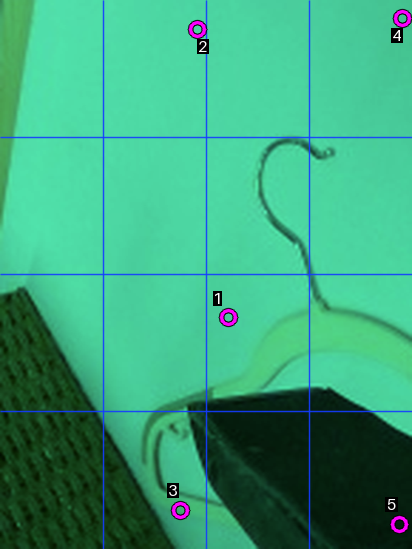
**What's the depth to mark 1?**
35.6 cm.

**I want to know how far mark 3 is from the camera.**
45.4 cm.

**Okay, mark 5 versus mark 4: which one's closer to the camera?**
Mark 5.

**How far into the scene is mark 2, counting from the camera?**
30.7 cm.

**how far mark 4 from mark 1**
18.8 cm.

